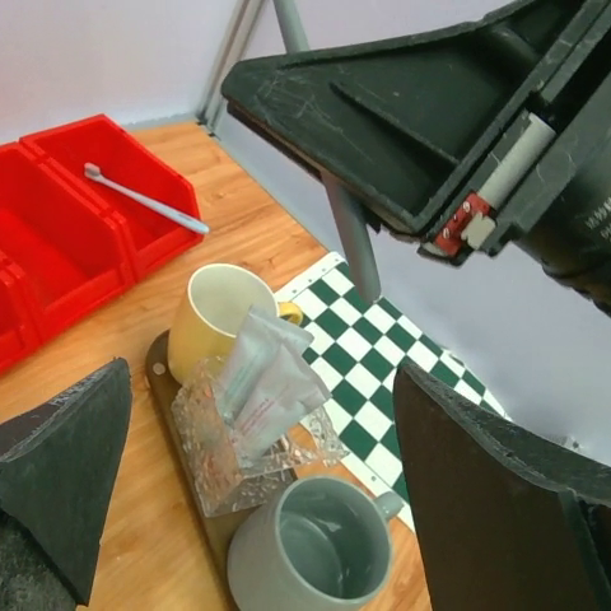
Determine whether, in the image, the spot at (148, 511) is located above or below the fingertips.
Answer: Below
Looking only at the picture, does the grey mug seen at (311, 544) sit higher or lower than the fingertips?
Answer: Lower
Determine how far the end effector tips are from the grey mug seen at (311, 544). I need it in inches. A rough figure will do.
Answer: 14in
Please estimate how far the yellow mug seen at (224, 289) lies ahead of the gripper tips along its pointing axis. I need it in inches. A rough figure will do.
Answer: 10in
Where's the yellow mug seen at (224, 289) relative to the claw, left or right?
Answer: Left
